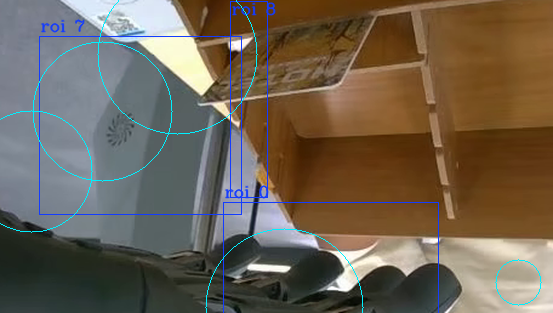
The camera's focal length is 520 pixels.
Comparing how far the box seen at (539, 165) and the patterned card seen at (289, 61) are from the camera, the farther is the box.
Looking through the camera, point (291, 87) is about 178 mm away.
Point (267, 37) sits 225 mm from the camera.
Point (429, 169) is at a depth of 301 mm.
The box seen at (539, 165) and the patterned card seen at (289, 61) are 168 mm apart.
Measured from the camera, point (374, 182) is 311 mm away.
